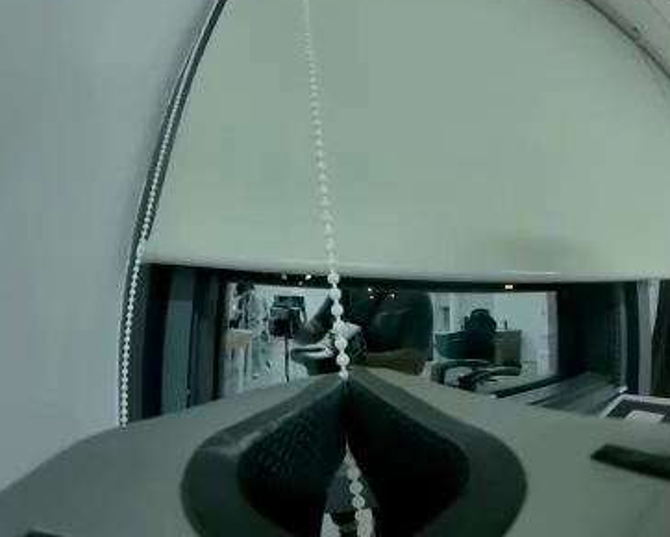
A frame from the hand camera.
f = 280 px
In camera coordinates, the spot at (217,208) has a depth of 9.8 in.
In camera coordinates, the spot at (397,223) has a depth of 11.1 in.
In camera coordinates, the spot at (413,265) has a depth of 11.0 in.
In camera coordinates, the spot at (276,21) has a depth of 11.2 in.
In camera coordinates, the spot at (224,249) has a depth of 9.8 in.
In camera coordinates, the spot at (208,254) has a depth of 9.6 in.
